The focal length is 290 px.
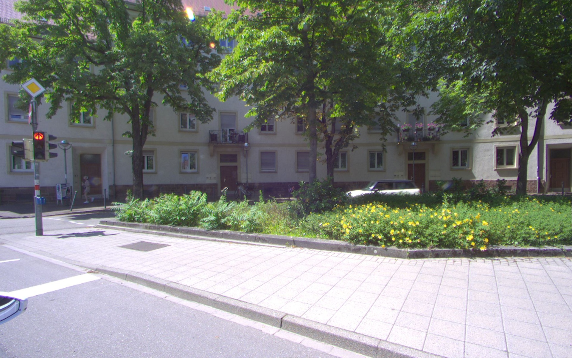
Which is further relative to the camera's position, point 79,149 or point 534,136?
point 79,149

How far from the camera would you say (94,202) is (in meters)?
18.4

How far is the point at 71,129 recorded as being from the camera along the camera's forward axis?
1935 centimetres

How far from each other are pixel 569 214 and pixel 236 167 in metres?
20.7

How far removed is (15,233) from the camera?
9.21 metres

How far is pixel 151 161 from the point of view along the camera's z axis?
72.6 ft

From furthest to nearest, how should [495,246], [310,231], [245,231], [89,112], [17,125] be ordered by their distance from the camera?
[89,112]
[17,125]
[245,231]
[310,231]
[495,246]

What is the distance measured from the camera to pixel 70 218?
40.3 ft

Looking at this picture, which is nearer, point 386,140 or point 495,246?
point 495,246

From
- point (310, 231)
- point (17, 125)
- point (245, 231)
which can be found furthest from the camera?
point (17, 125)

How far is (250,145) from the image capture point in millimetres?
23712

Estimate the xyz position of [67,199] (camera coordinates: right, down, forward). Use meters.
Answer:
(-12.96, 0.87, 17.35)

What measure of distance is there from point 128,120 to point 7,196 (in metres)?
8.24

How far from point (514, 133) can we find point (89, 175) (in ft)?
97.2

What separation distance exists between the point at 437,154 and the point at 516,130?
5.27 metres

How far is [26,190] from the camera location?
18156 mm

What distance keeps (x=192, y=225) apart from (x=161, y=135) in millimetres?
15751

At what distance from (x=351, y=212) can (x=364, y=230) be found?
893 mm

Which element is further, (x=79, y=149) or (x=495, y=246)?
(x=79, y=149)

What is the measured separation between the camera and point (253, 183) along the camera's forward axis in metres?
23.8

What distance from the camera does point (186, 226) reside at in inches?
320

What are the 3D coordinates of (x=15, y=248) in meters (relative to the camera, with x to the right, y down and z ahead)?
(-6.64, 1.50, 7.16)

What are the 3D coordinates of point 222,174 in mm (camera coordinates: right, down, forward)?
(-5093, -758, 23500)
